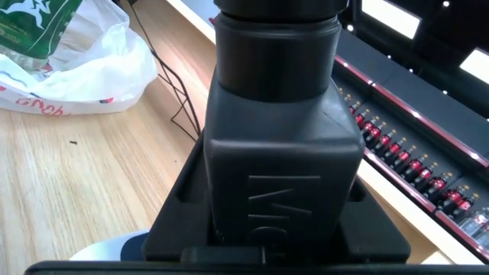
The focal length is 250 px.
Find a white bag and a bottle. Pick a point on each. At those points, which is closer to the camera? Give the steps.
White bag: at (99, 72), depth ~ 23.0 cm
Bottle: at (418, 183), depth ~ 166.1 cm
Comparison: 23.0 < 166.1
Closer: white bag
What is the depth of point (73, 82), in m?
0.20
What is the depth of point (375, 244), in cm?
6.8
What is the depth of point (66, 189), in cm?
19.0
